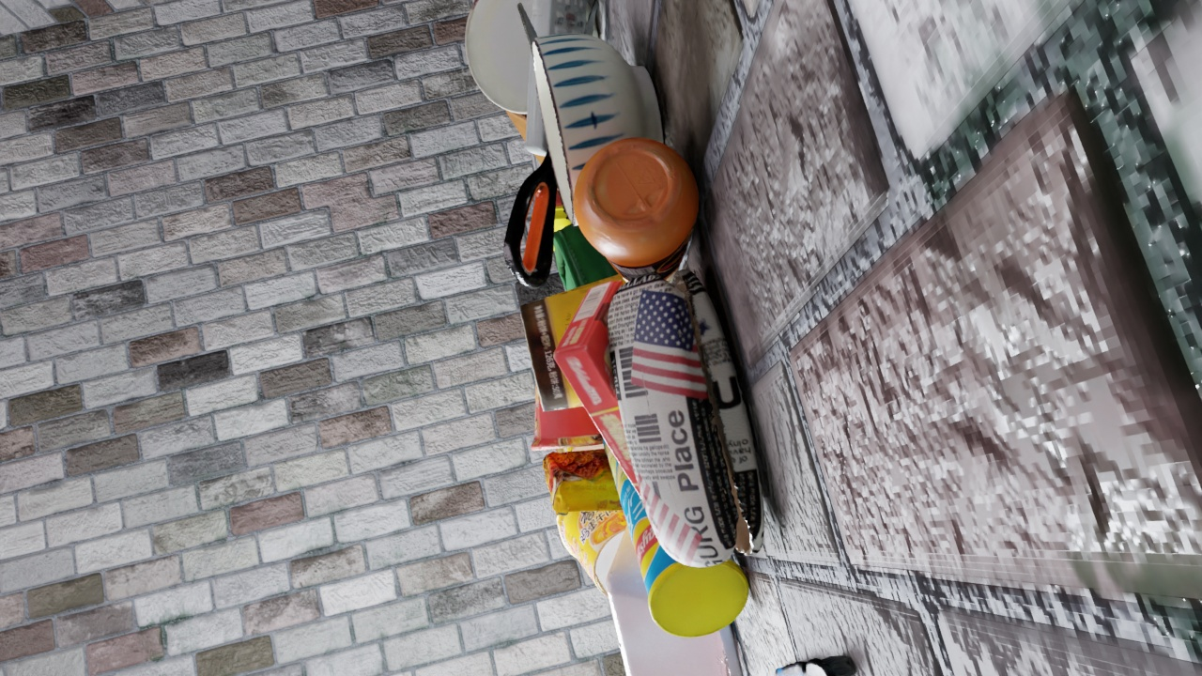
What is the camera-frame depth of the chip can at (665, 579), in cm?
68.5
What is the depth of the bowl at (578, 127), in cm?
53.9
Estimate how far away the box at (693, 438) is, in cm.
47.2
